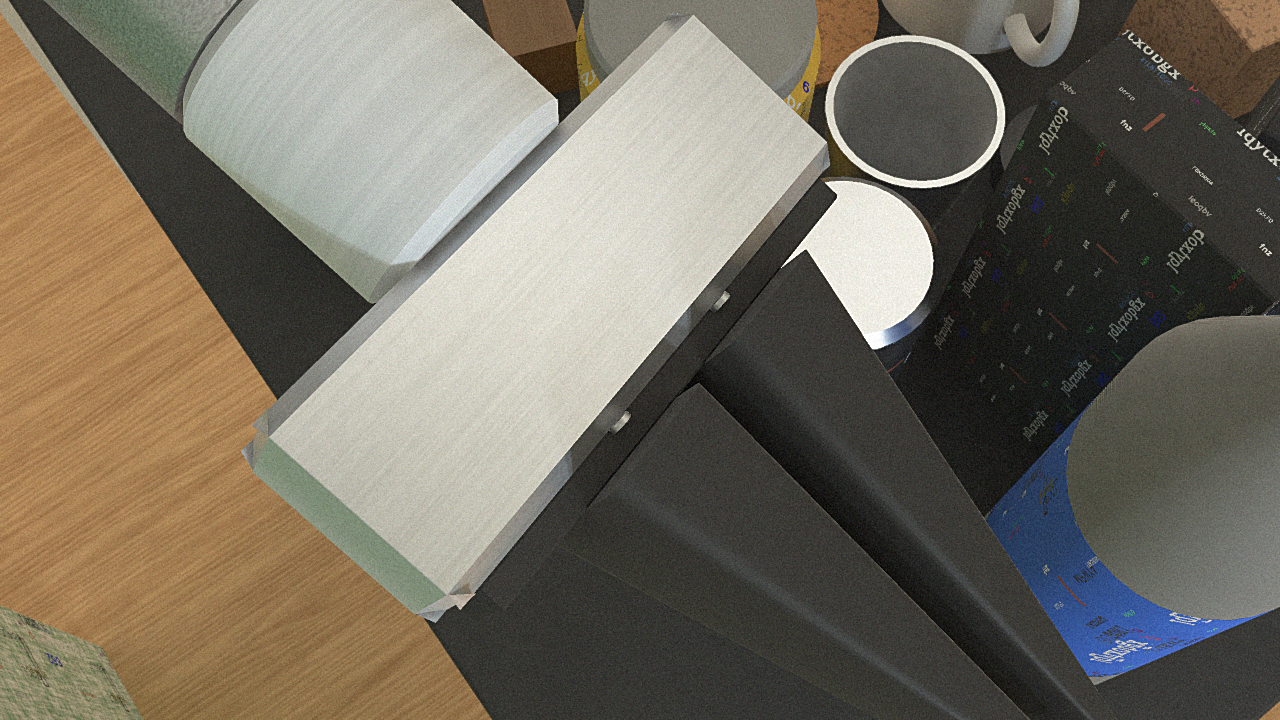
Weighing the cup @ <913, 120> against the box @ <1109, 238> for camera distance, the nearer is the box.
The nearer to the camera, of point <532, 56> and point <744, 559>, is point <744, 559>.
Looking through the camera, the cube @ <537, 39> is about 563 mm away.
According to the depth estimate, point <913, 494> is 244 mm from the camera.
